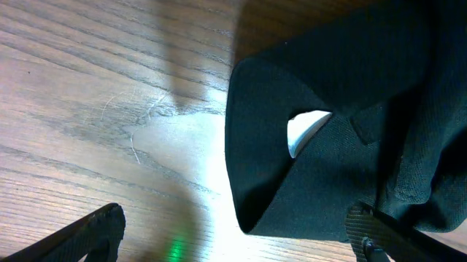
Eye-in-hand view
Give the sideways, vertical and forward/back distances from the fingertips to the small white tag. Right by 4.2 centimetres, up by 1.4 centimetres, forward by 5.7 centimetres.
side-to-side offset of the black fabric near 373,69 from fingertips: Right by 6.5 centimetres.
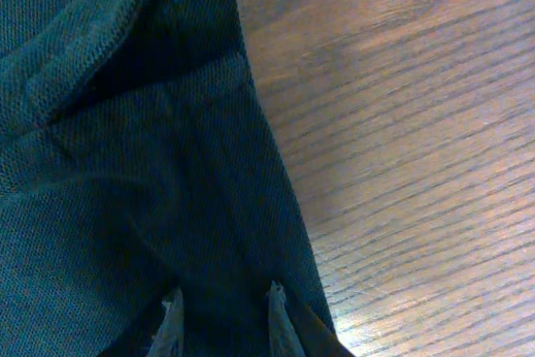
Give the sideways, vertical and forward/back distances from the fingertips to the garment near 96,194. Left by 3.5 centimetres, up by 3.1 centimetres, forward by 0.9 centimetres.
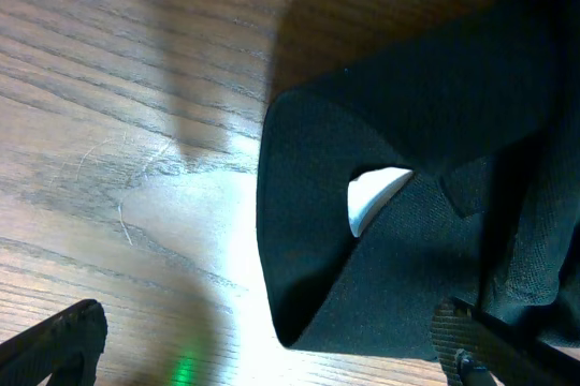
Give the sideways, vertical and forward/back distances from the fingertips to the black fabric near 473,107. Right by 5.8 centimetres, up by 5.1 centimetres, forward by 2.7 centimetres.
